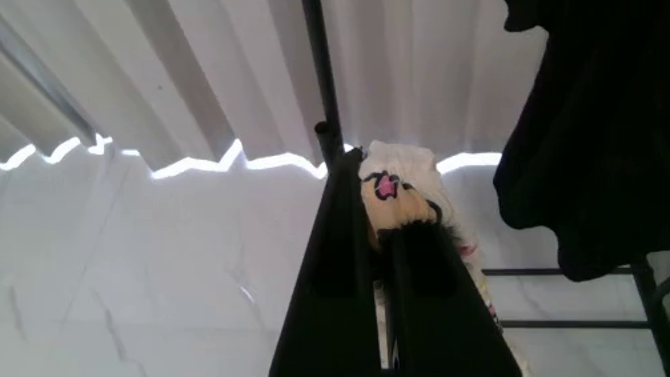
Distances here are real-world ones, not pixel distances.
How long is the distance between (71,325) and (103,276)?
159mm

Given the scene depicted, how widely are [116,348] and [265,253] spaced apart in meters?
0.492

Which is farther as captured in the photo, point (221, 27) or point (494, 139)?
point (494, 139)

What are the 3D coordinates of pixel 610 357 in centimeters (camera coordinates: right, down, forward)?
(67.7, 41.5, 106.2)

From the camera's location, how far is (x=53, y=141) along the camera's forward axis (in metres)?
1.588

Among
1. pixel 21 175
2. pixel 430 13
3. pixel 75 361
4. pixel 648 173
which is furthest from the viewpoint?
pixel 21 175

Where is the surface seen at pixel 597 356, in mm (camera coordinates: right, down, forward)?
(648, 414, 1068)

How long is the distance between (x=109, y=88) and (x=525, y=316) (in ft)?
4.364

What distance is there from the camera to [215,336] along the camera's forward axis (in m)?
1.207

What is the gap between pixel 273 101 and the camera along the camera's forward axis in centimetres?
124.0

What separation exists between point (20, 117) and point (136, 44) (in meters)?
0.710

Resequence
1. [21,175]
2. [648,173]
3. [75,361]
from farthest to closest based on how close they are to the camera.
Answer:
[21,175], [75,361], [648,173]

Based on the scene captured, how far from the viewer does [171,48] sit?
1.108 meters

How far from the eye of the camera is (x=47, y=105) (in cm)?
143.4

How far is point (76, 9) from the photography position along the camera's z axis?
1029 millimetres

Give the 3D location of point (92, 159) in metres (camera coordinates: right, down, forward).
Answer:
(-0.876, -0.106, 1.539)

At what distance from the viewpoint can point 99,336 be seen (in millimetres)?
1241

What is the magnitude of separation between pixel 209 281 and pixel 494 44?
102.3 centimetres

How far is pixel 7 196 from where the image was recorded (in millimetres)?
1509

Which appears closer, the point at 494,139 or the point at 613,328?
the point at 613,328

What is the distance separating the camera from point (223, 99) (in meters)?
1.248

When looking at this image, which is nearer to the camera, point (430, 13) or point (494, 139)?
point (430, 13)

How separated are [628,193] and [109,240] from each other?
1387 millimetres
